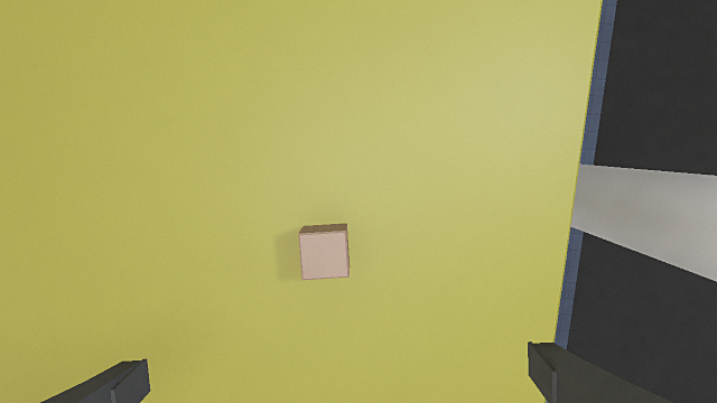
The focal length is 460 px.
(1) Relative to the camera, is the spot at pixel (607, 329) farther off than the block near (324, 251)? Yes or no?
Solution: yes
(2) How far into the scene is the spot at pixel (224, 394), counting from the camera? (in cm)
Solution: 31.0 cm
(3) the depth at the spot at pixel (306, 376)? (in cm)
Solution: 30.9 cm
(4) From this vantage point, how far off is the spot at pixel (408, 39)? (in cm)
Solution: 28.3 cm
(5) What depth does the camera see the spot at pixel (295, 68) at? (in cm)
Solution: 28.5 cm
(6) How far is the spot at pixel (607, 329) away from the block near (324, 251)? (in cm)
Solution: 79.3 cm
